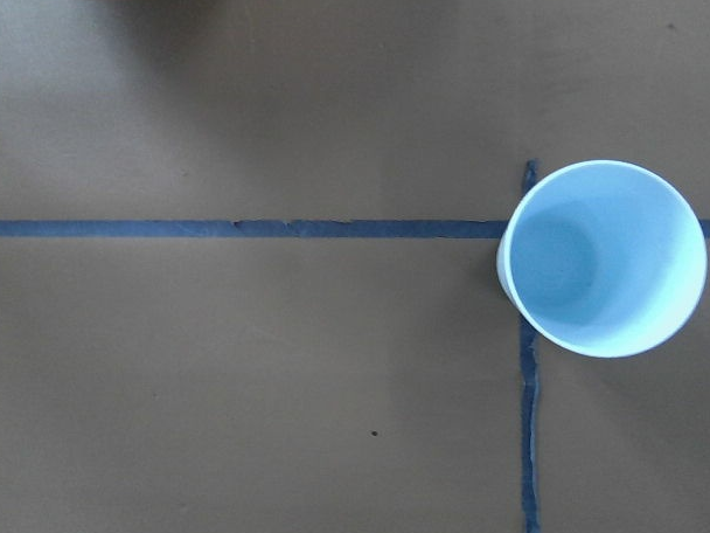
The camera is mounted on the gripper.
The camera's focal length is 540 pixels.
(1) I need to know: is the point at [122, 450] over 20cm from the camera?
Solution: yes
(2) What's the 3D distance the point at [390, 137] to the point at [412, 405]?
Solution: Around 14.9cm, point to point.
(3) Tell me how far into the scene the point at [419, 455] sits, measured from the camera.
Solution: I'd say 30.1cm.
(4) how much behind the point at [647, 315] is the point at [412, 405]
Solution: By about 4.6cm.
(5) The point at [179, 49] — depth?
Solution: The point at [179, 49] sits about 31.3cm away.
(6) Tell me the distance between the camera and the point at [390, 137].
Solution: Somewhere near 30.3cm.
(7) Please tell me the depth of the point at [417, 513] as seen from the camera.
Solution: Its depth is about 30.0cm.
